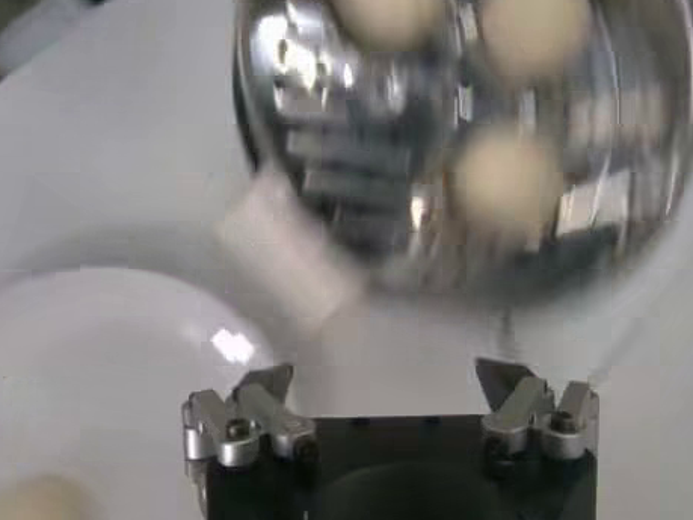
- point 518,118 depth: 14.0 in
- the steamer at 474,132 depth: 13.7 in
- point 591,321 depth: 21.3 in
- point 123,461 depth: 17.3 in
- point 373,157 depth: 13.3 in
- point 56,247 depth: 17.1 in
